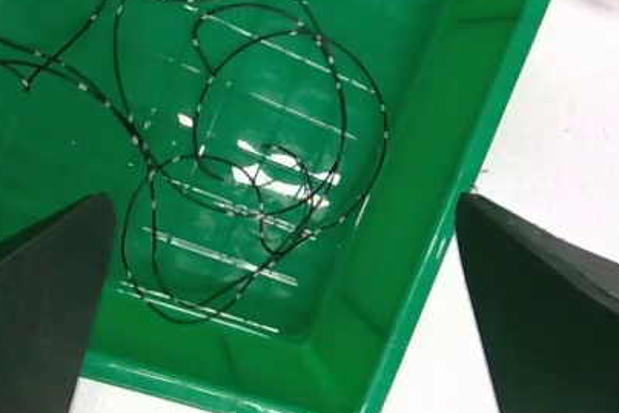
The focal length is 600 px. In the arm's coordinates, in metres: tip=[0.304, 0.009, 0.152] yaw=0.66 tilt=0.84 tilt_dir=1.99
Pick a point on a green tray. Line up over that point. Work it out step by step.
Green tray: at (516, 20)
Spot straight below the gripper: (210, 151)
Error right in the picture ≈ 0.124 m
Error up in the picture ≈ 0.058 m
Picture right, in the arm's axes = (cos(yaw), sin(yaw)) = (cos(0.66), sin(0.66)) = (0.790, 0.613)
Picture up, in the arm's axes = (-sin(yaw), cos(yaw)) = (-0.613, 0.790)
Move = error right × picture right + error up × picture up = 0.124 × (0.790, 0.613) + 0.058 × (-0.613, 0.790) = (0.062, 0.122) m
Goal = tip + move = (0.304, 0.009) + (0.062, 0.122) = (0.366, 0.131) m
Length of the move = √(0.062² + 0.122²) = 0.137 m
Lined up already (within 0.02 m)? 0.137 ≥ 0.02, so no
